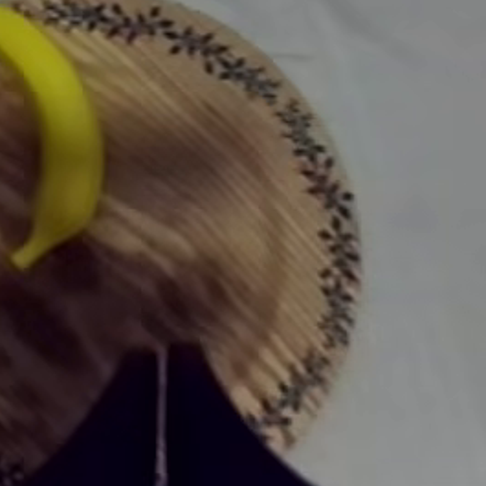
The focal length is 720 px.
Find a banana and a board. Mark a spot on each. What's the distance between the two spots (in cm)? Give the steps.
Banana: at (55, 132), depth ~ 36.0 cm
Board: at (252, 206), depth ~ 40.6 cm
Offset in the image plane ~ 11.0 cm
Depth offset = 40.6 - 36.0 = 4.6 cm
Total distance = sqrt(offset in the image plane**2 + depth offset**2) = sqrt(11.0**2 + 4.6**2) = 11.9 cm
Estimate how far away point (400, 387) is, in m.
0.408
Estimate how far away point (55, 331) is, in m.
0.372
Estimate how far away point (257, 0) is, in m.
0.434
